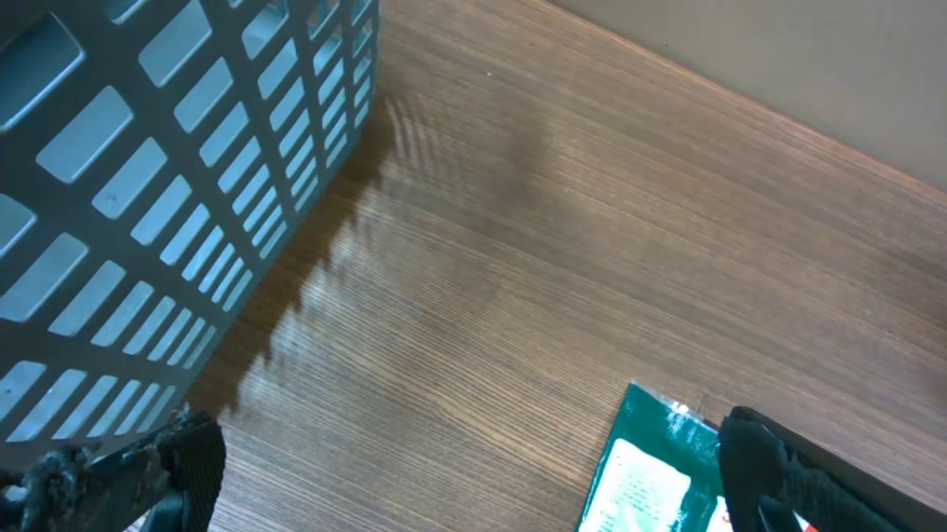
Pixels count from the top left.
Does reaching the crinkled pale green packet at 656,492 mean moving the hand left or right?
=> right
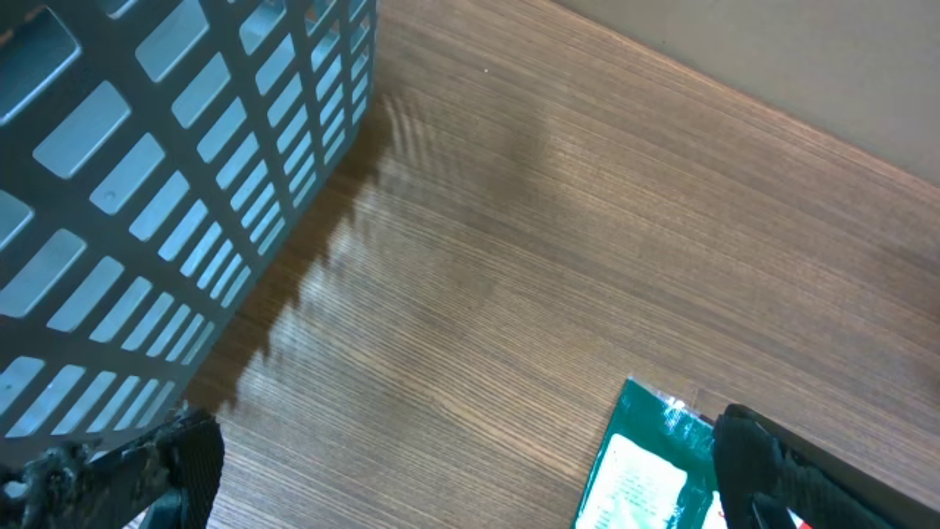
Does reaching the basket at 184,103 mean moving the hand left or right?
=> left
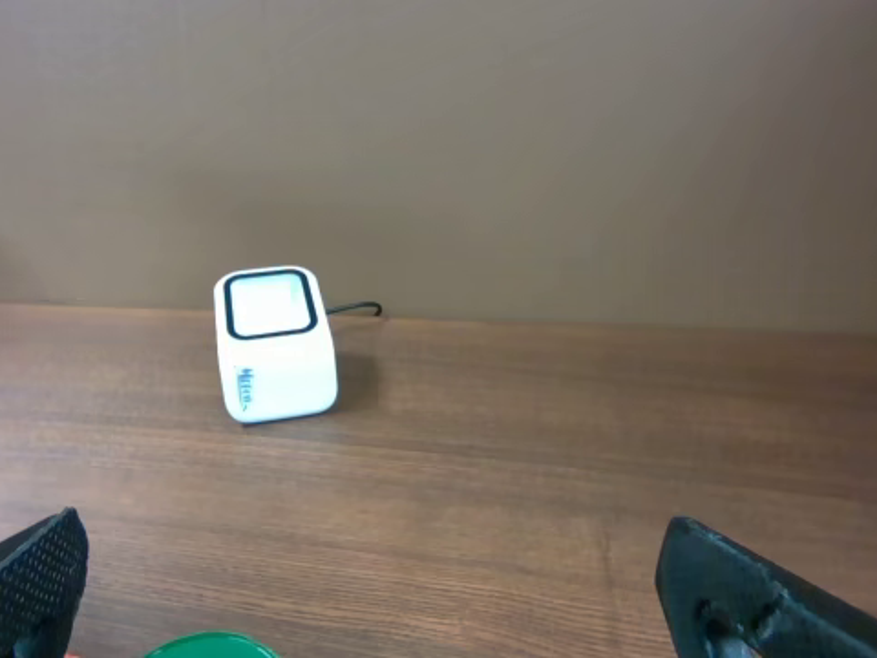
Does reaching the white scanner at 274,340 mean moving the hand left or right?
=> left
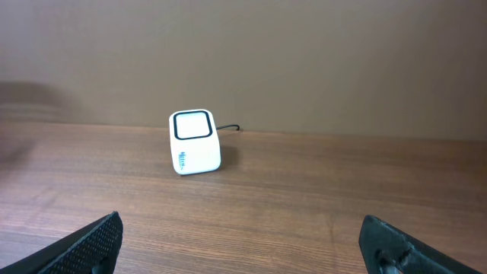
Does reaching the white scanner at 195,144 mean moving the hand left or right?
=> left
